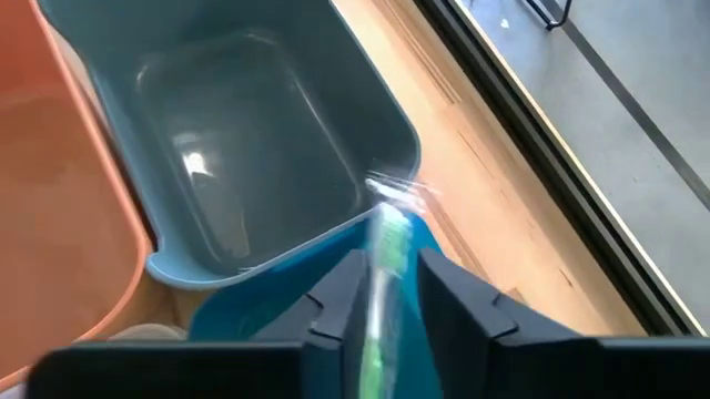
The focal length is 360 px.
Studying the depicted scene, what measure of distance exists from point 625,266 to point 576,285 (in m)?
0.036

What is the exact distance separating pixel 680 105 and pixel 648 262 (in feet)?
5.732

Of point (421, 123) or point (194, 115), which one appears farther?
point (421, 123)

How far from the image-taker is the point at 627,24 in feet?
5.308

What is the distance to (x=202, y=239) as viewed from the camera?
0.760ft

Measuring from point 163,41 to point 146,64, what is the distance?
2.1 cm

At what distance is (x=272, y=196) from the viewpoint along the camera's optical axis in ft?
0.817

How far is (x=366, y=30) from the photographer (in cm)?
31.3

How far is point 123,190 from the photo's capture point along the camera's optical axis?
162mm

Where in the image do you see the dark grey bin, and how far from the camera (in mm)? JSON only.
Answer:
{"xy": [245, 144], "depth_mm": 259}

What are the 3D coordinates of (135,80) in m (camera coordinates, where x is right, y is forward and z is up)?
(-0.161, 0.254, 0.085)

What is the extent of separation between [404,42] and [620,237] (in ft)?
0.765

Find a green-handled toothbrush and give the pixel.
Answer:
[387, 249]

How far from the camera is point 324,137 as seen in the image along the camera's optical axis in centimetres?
26.8

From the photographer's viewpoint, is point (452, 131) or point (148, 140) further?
point (452, 131)

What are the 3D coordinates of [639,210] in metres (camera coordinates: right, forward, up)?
(1.029, 1.325, -0.037)

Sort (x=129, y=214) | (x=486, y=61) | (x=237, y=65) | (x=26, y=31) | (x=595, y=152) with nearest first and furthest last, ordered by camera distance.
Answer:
1. (x=129, y=214)
2. (x=26, y=31)
3. (x=237, y=65)
4. (x=486, y=61)
5. (x=595, y=152)

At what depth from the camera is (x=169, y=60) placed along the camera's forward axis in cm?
26.5

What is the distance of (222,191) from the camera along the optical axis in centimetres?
24.6
